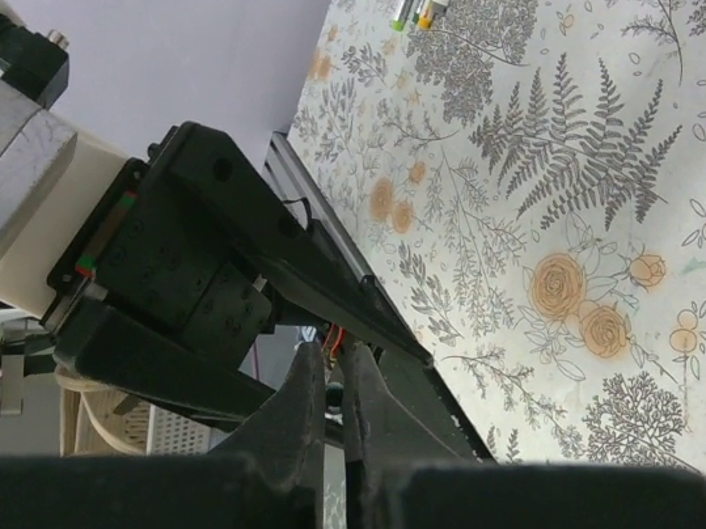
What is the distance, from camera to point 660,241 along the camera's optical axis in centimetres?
28.1

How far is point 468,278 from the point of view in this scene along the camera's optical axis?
0.403 m

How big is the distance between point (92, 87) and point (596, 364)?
0.619 meters

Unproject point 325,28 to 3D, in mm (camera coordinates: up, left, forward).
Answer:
(271, 32, 660)

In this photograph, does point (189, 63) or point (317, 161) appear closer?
point (317, 161)

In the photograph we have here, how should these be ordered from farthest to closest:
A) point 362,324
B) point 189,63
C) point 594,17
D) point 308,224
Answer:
point 189,63, point 308,224, point 594,17, point 362,324

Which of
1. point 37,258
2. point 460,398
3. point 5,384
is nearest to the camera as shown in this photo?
point 37,258

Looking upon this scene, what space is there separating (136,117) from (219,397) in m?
0.601

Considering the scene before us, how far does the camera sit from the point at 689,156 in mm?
274

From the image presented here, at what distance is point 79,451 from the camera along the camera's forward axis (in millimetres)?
796

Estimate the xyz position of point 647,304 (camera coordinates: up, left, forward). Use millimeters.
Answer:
(-20, -147, 284)

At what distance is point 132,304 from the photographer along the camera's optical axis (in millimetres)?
180

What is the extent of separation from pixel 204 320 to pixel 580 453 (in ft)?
0.728

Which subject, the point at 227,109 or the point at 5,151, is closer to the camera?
the point at 5,151

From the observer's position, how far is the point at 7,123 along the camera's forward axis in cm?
13.4

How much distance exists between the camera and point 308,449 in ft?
0.259

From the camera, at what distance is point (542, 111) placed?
1.170ft

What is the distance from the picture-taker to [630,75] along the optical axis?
0.306 m

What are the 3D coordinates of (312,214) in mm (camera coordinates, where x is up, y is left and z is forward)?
(55, 45, 632)

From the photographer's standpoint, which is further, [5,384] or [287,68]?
[5,384]

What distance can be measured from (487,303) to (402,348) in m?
0.183

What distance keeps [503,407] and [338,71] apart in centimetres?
40.9

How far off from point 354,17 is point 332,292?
1.548ft
